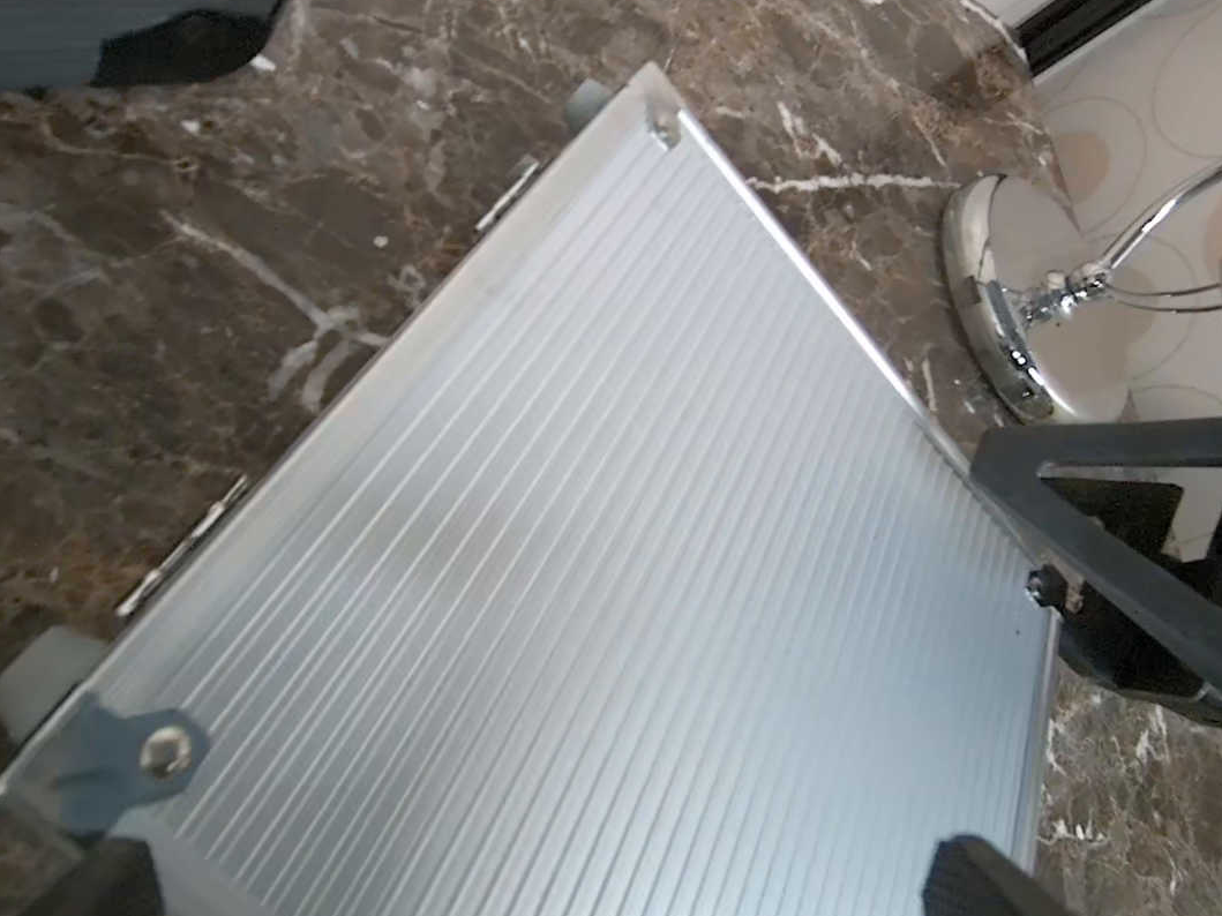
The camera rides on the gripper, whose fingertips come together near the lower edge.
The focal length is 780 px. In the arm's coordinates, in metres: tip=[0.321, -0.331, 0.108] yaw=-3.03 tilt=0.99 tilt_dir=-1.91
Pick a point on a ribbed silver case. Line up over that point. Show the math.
Ribbed silver case: pixel (599, 653)
Where the gripper would land: (341, 845)
Offset right in the image ~ 0.056 m
Offset up in the image ~ 0.036 m
Image right, in the arm's axes = (cos(yaw), sin(yaw)) = (cos(-3.03), sin(-3.03)) = (-0.994, -0.111)
Image up, in the arm's axes = (-sin(yaw), cos(yaw)) = (0.111, -0.994)
Move = offset right * image right + offset up * image up = 0.056 * (-0.994, -0.111) + 0.036 * (0.111, -0.994) = (-0.052, -0.042) m
New position = tip + move = (0.321, -0.331) + (-0.052, -0.042) = (0.269, -0.373) m
Distance to move = sqrt((-0.052)**2 + (-0.042)**2) = 0.067 m
Lined up to begin with (within 0.02 m)? 0.067 >= 0.02, so no
